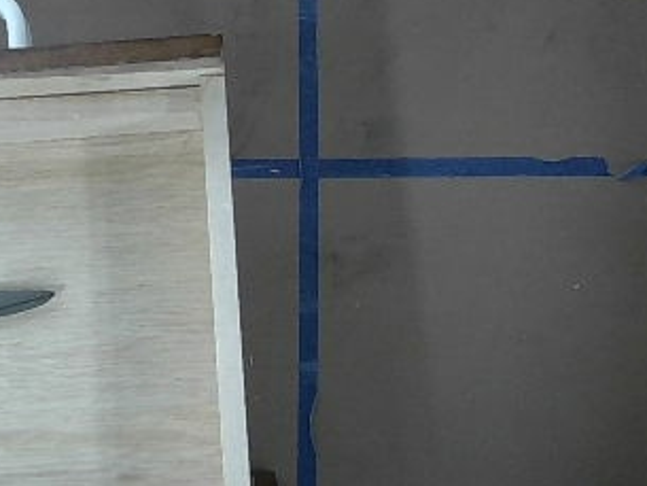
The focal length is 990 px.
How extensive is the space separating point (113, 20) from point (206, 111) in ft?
0.54

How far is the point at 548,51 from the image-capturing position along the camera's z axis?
511 mm

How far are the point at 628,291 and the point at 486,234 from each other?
7.8 centimetres

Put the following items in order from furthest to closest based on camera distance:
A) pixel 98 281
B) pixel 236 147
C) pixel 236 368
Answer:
pixel 236 147 > pixel 98 281 > pixel 236 368

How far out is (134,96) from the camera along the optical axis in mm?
362

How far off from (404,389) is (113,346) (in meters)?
0.18

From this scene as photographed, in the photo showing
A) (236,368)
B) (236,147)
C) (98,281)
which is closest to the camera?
(236,368)

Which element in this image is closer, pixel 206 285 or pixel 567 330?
pixel 206 285

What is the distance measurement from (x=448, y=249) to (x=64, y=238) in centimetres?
20.7

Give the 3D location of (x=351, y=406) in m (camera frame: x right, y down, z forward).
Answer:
(0.013, 0.084, 0.513)

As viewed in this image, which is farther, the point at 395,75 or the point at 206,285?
the point at 395,75

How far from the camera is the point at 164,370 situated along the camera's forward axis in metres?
0.39

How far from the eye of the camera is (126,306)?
1.281 ft

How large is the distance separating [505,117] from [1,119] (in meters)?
0.26

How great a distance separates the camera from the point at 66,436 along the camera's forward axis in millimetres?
385

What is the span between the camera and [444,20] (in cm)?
50.6

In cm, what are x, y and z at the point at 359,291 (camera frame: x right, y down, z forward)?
(1.8, 2.5, 51.0)

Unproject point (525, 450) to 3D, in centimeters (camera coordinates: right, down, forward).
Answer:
(10.2, 10.6, 52.3)

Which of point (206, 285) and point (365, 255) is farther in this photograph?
point (365, 255)

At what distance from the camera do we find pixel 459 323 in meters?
0.52

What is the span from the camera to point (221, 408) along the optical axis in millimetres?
362

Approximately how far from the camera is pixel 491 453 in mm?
521

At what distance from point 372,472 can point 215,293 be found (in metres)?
0.19
